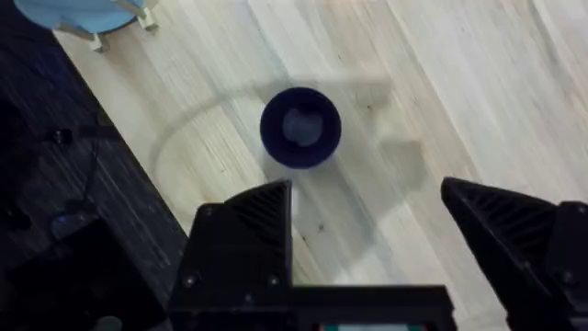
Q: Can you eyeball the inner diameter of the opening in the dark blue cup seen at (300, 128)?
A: 0.07 metres
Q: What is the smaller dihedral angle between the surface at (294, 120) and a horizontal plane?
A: 2°
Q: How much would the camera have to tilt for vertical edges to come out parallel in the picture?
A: 82°
